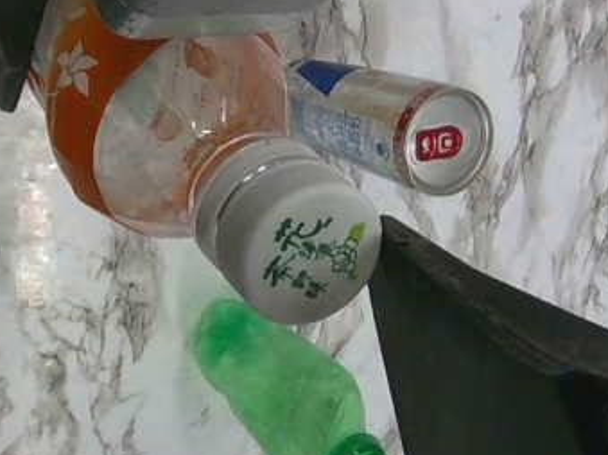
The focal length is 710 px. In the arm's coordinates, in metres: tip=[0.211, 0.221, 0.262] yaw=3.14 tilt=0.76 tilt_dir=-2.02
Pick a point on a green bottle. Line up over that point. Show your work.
Green bottle: pixel (277, 382)
Spot straight below the gripper: (176, 232)
Error right in the picture ≈ 0.108 m
Error up in the picture ≈ -0.148 m
Picture right, in the arm's axes = (cos(yaw), sin(yaw)) = (cos(3.14), sin(3.14)) = (-1.000, 0.002)
Picture up, in the arm's axes = (-sin(yaw), cos(yaw)) = (-0.002, -1.000)
Move = error right · picture right + error up · picture up = 0.108 · (-1.000, 0.002) + (-0.148) · (-0.002, -1.000) = (-0.108, 0.148) m
Target = tip + move = (0.211, 0.221) + (-0.108, 0.148) = (0.103, 0.369) m
Length of the move = √((-0.108)² + 0.148²) = 0.183 m
Lined up before the move (within 0.02 m)? 0.183 ≥ 0.02, so no
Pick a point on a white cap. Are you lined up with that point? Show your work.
White cap: pixel (295, 239)
Spot straight below the gripper: (176, 232)
Error right in the picture ≈ 0.013 m
Error up in the picture ≈ 0.005 m
Picture right, in the arm's axes = (cos(yaw), sin(yaw)) = (cos(3.14), sin(3.14)) = (-1.000, 0.002)
Picture up, in the arm's axes = (-sin(yaw), cos(yaw)) = (-0.002, -1.000)
Move = error right · picture right + error up · picture up = 0.013 · (-1.000, 0.002) + 0.005 · (-0.002, -1.000) = (-0.013, -0.005) m
Target = tip + move = (0.211, 0.221) + (-0.013, -0.005) = (0.198, 0.216) m
Length of the move = √((-0.013)² + (-0.005)²) = 0.014 m
Lined up (within 0.02 m)? 0.014 < 0.02, so yes
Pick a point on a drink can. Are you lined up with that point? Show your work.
Drink can: pixel (395, 126)
Spot straight below the gripper: (176, 232)
Error right in the picture ≈ 0.148 m
Error up in the picture ≈ -0.011 m (measured parallel to the ground, though from here the point appears above the landing spot)
Picture right, in the arm's axes = (cos(yaw), sin(yaw)) = (cos(3.14), sin(3.14)) = (-1.000, 0.002)
Picture up, in the arm's axes = (-sin(yaw), cos(yaw)) = (-0.002, -1.000)
Move = error right · picture right + error up · picture up = 0.148 · (-1.000, 0.002) + (-0.011) · (-0.002, -1.000) = (-0.148, 0.011) m
Target = tip + move = (0.211, 0.221) + (-0.148, 0.011) = (0.063, 0.232) m
Length of the move = √((-0.148)² + 0.011²) = 0.148 m
Lined up (within 0.02 m)? 0.148 ≥ 0.02, so no
